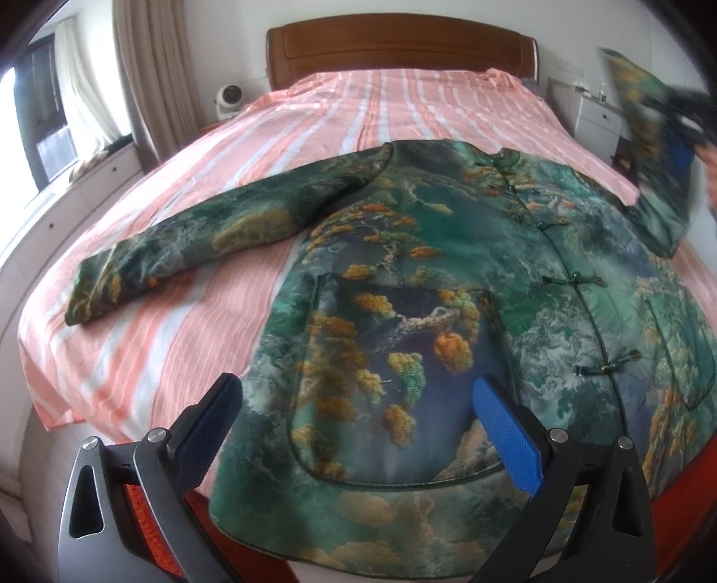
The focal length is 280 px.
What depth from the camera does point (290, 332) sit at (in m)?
0.186

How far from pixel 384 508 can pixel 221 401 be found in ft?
0.340

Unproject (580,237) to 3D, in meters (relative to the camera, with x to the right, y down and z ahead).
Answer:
(0.276, -0.074, 0.251)

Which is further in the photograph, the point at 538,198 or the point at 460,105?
the point at 460,105

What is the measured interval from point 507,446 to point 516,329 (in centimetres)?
13.0

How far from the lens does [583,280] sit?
0.210 metres

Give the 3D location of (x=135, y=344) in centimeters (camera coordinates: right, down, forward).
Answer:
(-23.2, 4.8, 22.2)

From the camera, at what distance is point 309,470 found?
0.431ft

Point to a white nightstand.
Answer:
(598, 121)

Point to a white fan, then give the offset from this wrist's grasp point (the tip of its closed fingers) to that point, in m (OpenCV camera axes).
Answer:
(229, 99), offset (-0.935, -1.515, 1.378)

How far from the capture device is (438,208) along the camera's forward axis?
288 millimetres

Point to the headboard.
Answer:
(399,45)

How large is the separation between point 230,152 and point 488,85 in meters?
1.592

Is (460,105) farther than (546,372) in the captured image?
Yes

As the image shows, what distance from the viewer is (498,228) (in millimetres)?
263

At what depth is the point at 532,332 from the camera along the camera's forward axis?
0.585 ft

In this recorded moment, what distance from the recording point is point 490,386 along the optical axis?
99mm

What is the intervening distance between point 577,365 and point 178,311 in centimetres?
36.3

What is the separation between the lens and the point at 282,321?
19.3 cm

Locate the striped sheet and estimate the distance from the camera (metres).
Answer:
(314,130), 0.649 metres

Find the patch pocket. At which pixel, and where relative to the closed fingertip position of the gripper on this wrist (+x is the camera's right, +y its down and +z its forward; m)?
(403, 359), offset (0.031, 0.004, 0.042)

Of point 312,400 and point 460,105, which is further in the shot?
point 460,105
